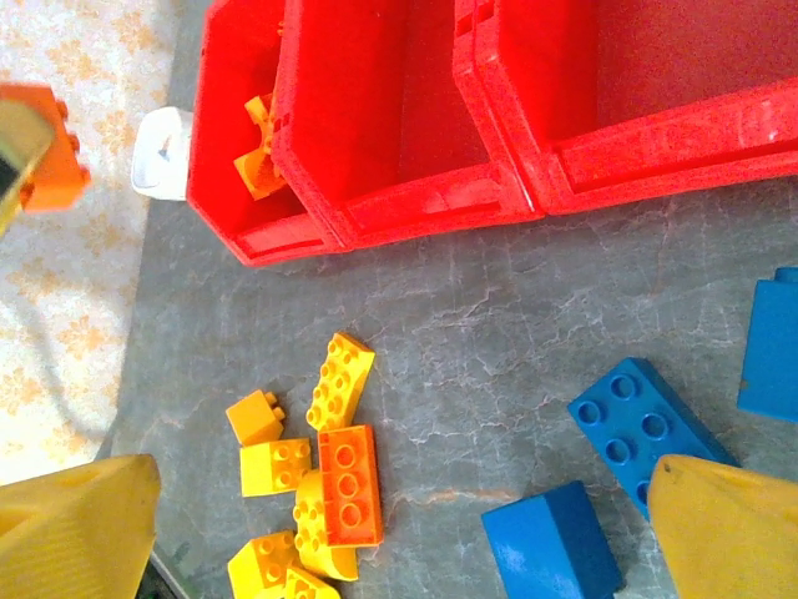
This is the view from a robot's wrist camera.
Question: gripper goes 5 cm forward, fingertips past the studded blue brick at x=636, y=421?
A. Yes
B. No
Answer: B

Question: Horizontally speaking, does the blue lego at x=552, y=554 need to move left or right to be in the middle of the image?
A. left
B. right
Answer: A

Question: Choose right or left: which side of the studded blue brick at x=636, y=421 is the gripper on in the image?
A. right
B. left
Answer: B

